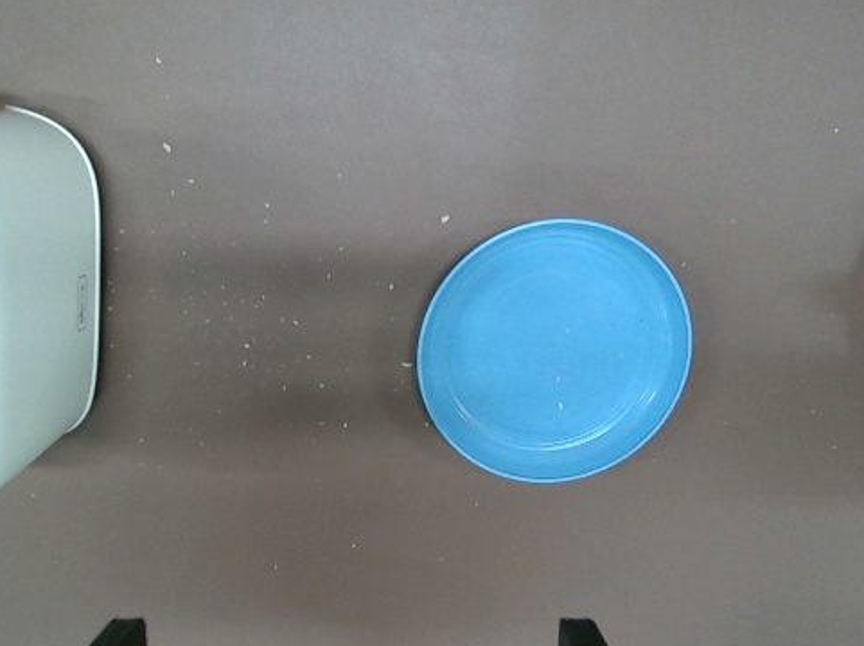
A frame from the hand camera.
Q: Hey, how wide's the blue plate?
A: Approx. 7.8 in
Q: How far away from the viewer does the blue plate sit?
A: Approx. 20.5 in
